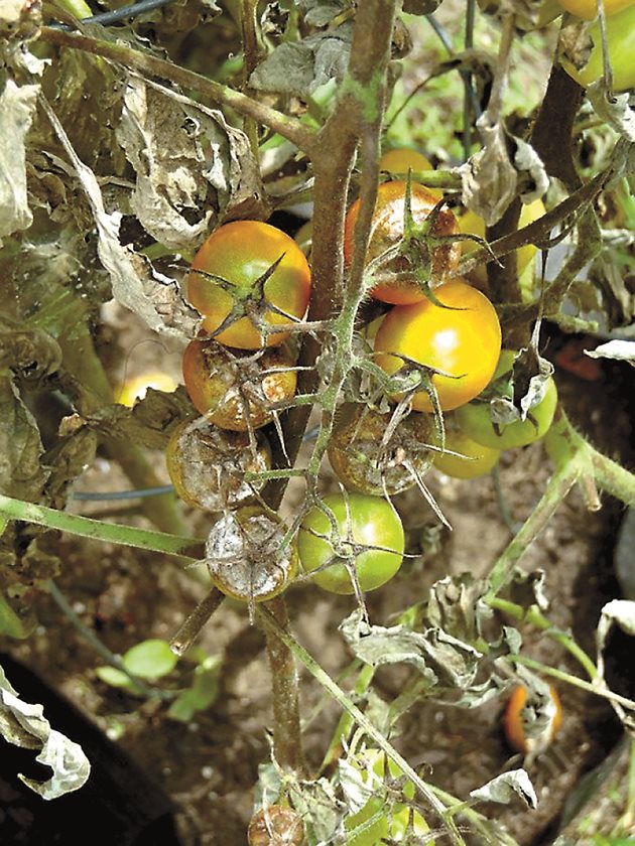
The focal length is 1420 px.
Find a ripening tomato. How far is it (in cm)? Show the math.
Pixel: (443, 342)
Edges: (375, 341), (500, 343)
Span in pixels = √((500 - 375)² + (343 - 341)²) = 125 px
Real span ≈ 3.6 cm
Distance from the camera = focal length × real span / span in pixels = 1420 × 3.6 / 125 = 40.9 cm
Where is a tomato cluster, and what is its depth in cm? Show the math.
Pixel: (239, 399)
Edges: (236, 598), (245, 221)
Span in pixels = √((245 - 236)² + (598 - 221)²) = 377 px
Real span ≈ 10.8 cm
Distance from the camera = focal length × real span / span in pixels = 1420 × 10.8 / 377 = 40.7 cm
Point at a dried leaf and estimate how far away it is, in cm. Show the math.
Pixel: (128, 263)
Edges: (41, 100), (176, 335)
Span in pixels = √((176 - 41)² + (335 - 100)²) = 271 px
Real span ≈ 7.2 cm
Distance from the camera = focal length × real span / span in pixels = 1420 × 7.2 / 271 = 37.7 cm
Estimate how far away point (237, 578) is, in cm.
41.3
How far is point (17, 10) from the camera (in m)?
0.340
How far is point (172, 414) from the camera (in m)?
0.469
